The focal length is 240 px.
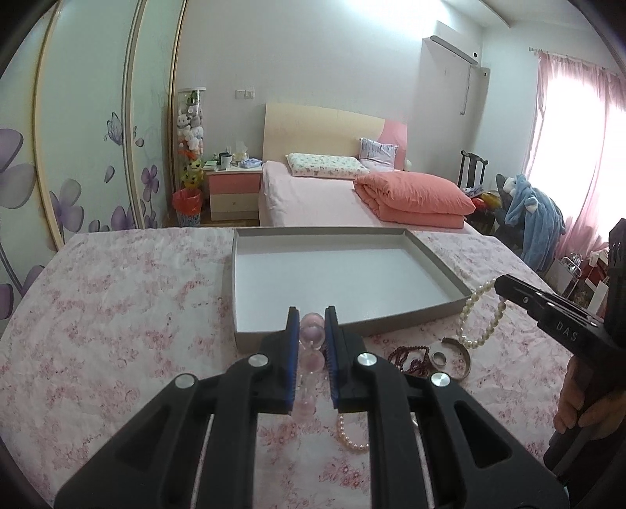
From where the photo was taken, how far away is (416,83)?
6.352 ft

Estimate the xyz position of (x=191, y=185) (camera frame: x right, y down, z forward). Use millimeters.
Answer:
(-1049, -609, 1839)

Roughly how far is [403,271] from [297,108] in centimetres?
202.2

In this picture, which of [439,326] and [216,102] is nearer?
[439,326]

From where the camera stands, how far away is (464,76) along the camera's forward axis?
1.907m

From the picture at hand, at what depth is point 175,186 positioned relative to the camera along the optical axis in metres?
1.945

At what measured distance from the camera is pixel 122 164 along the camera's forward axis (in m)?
1.007

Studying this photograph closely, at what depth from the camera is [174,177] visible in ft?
6.220

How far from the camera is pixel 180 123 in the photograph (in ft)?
5.073

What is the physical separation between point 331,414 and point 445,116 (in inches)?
123.57

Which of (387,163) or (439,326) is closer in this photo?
(439,326)

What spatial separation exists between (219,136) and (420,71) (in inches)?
87.45

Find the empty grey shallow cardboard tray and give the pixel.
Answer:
(438, 255)

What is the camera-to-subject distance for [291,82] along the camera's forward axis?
69.11 inches

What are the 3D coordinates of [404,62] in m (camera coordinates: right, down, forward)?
(0.975, -2.025, 1.778)

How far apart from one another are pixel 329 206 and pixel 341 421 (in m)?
1.276

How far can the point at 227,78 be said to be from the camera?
62.75 inches

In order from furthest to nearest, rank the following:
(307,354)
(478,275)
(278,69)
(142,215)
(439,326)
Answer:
(278,69), (142,215), (478,275), (439,326), (307,354)
